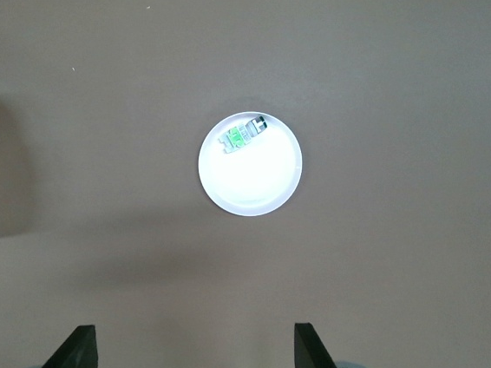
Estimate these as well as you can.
Q1. Confirm or deny: the white plate is wider than 100 mm.
A1. yes

Q2. How far does the camera sit from the white plate?
A2. 613 mm

